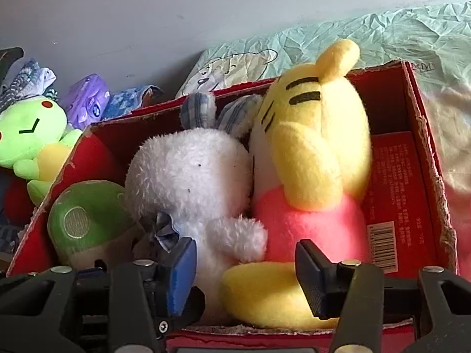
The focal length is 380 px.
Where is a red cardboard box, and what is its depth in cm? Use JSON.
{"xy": [103, 153], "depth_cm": 35.6}
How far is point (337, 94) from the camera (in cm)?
20.2
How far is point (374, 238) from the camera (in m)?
0.209
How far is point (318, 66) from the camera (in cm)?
20.8
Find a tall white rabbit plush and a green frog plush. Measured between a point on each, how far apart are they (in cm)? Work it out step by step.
Tall white rabbit plush: pixel (190, 180), depth ≈ 19.5 cm
Green frog plush: pixel (30, 139), depth ≈ 47.7 cm
Gap in the image plane ≈ 28.3 cm
Depth gap = 47.7 - 19.5 = 28.2 cm
Straight-line distance = √(gap in the image plane² + depth gap²) = √(28.3² + 28.2²) = 40.0 cm
